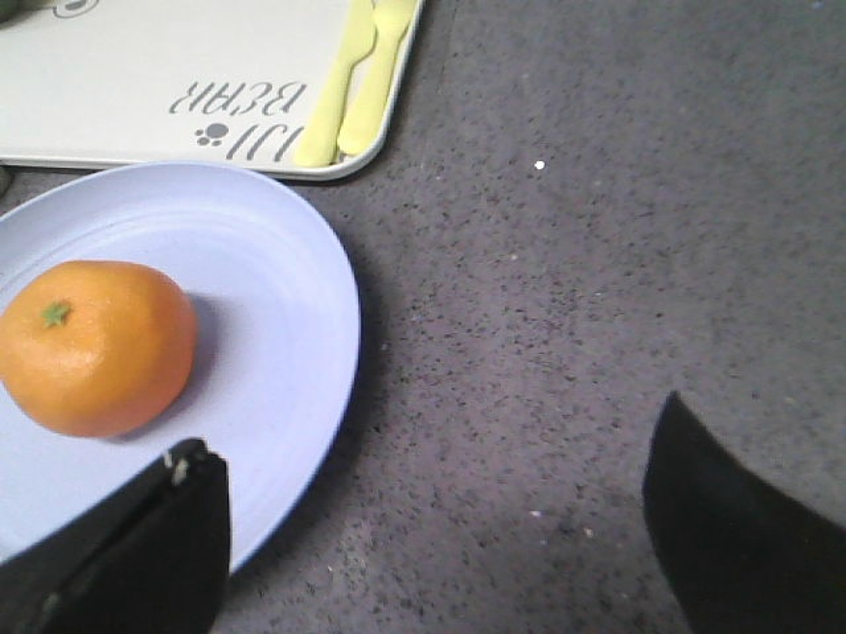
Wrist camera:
**Question:** Which of left or right would make the claim 'the orange at (x=98, y=336) isn't on the gripper's ___' the truth, judging by the camera view? Return JSON.
**Answer:** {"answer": "right"}

**Question:** Should someone behind the camera, looking the same way, grab the plate at (x=262, y=270) with their right or left hand if they want to reach across their body? Return JSON.
**Answer:** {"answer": "right"}

**Question:** As the camera sees it, are both 'the gripper isn't left of the orange at (x=98, y=336)' and 'the orange at (x=98, y=336) isn't right of the gripper' true? Return JSON.
**Answer:** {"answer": "yes"}

**Question:** Would taping a card over the right half of the image leave the plate at (x=262, y=270) mostly uncovered? Return JSON.
**Answer:** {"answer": "yes"}

